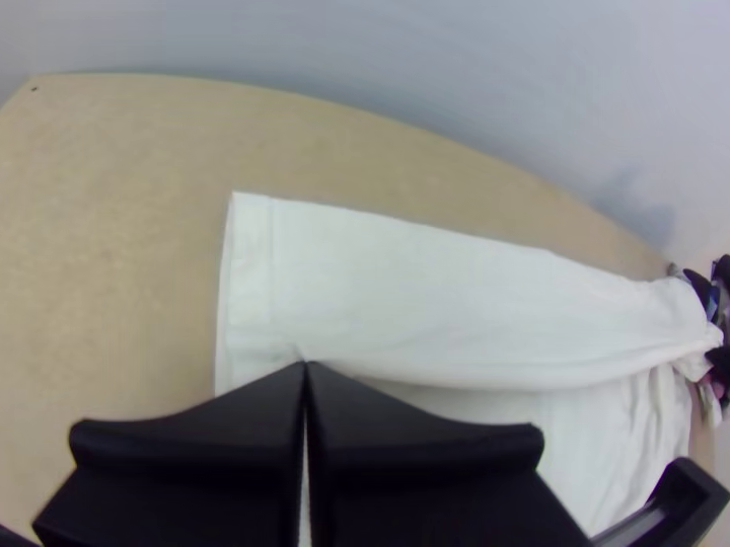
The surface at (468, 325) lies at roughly 216 mm from the camera.
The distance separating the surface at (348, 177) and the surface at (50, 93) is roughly 286 mm.
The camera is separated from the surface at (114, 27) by 190 mm.
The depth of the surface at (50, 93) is 185 mm.
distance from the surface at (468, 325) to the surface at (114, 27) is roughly 376 mm
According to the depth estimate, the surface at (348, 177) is 251 mm from the camera.
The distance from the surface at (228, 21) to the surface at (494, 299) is 307 mm.
